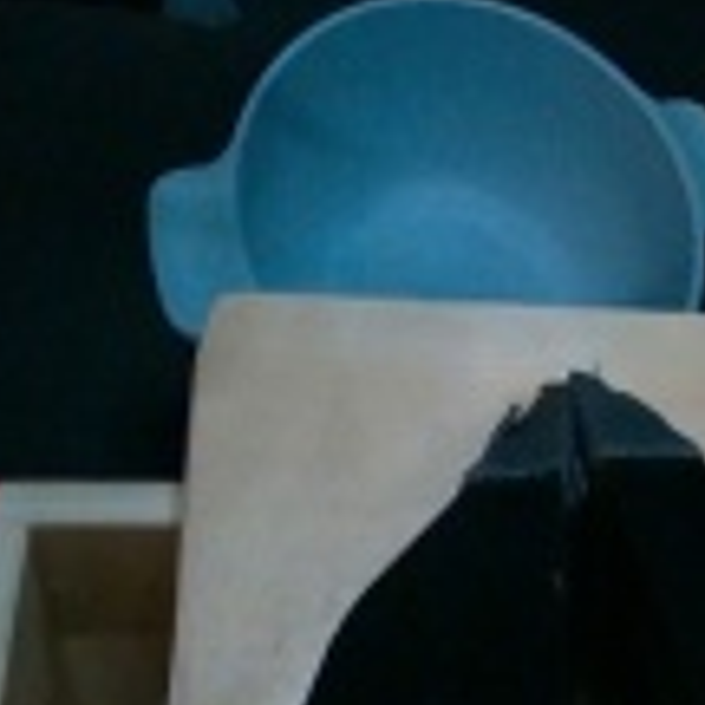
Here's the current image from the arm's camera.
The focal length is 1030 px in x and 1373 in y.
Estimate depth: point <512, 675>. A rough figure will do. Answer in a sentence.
Looking through the camera, point <512, 675> is about 8 cm away.

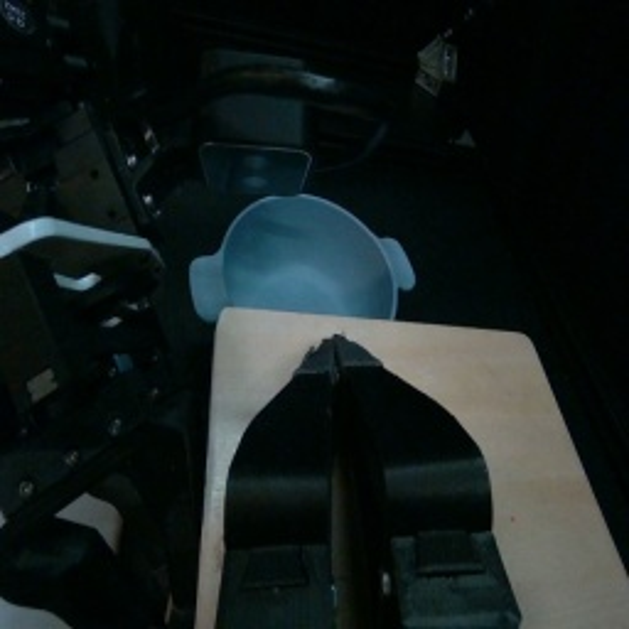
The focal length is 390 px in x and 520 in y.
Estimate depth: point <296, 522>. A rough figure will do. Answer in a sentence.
Looking through the camera, point <296, 522> is about 7 cm away.

